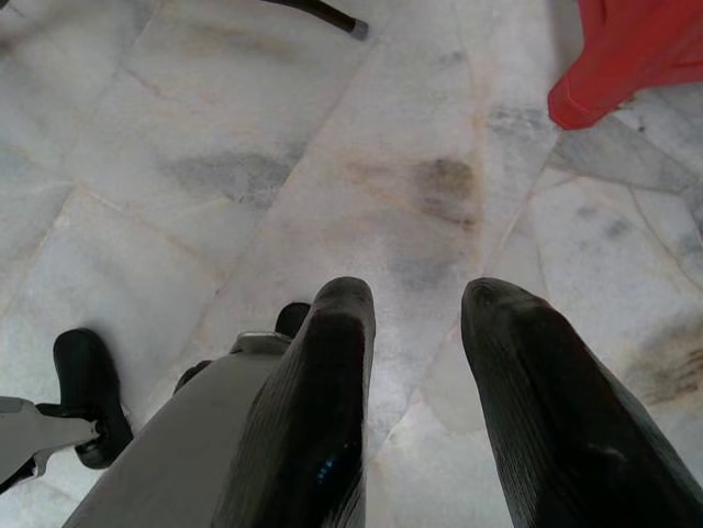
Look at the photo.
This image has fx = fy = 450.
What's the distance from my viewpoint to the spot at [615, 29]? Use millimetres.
526
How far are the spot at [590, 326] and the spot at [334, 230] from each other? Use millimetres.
406
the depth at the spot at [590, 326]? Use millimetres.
658
